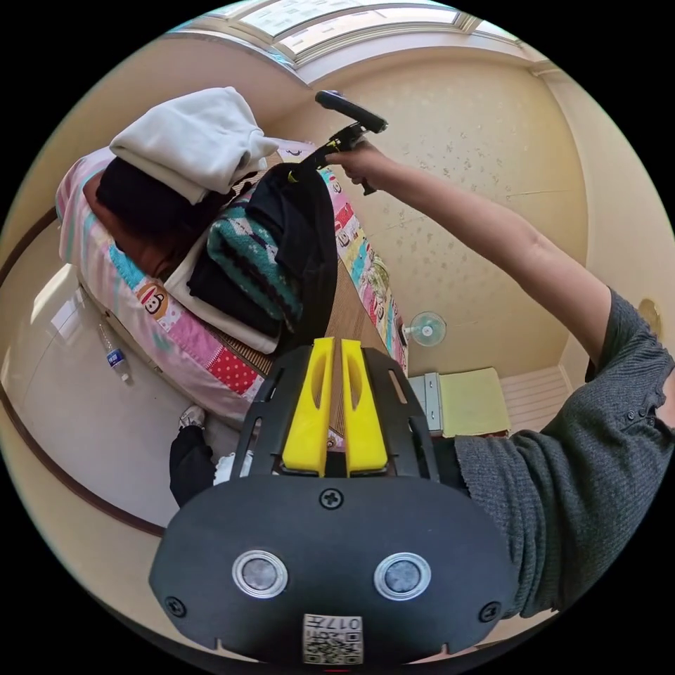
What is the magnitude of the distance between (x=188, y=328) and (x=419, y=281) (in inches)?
64.85

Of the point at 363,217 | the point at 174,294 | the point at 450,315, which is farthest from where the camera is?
the point at 450,315

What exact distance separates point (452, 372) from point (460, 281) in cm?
126.6

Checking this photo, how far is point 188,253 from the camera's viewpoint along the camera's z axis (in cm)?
23.7

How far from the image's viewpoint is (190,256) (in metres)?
0.240

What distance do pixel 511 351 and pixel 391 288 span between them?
1.713 metres

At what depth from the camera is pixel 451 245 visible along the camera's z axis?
4.196 feet

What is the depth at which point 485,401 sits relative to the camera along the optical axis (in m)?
1.912

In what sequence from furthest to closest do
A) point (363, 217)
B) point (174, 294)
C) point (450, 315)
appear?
point (450, 315)
point (363, 217)
point (174, 294)

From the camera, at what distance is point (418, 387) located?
232.3 cm

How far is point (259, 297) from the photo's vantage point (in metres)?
0.302

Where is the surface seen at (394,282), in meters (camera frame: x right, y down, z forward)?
(0.447, -0.527, 1.589)

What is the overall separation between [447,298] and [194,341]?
6.023 ft

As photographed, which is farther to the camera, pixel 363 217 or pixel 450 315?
pixel 450 315

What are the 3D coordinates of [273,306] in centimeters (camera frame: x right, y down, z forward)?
(-11.5, -6.4, 31.8)

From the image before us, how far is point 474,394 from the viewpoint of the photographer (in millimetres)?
2017

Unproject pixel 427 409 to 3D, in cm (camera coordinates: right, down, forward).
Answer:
(101.0, 75.7, 212.8)

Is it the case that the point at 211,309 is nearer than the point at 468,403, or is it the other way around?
the point at 211,309

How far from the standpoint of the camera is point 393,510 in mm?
43

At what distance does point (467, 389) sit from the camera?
208.9 centimetres

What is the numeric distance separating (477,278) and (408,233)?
2.370ft

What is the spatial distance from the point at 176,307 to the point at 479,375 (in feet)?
8.999
